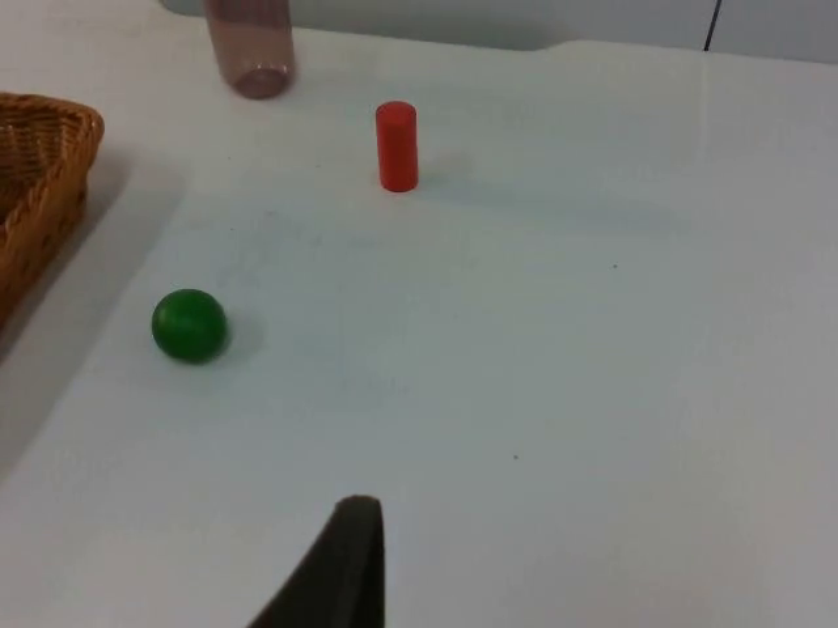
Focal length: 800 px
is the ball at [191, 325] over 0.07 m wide No
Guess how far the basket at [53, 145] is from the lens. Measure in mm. 583 mm
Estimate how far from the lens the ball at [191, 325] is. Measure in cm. 47 cm
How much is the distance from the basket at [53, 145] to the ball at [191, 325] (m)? 0.21 m
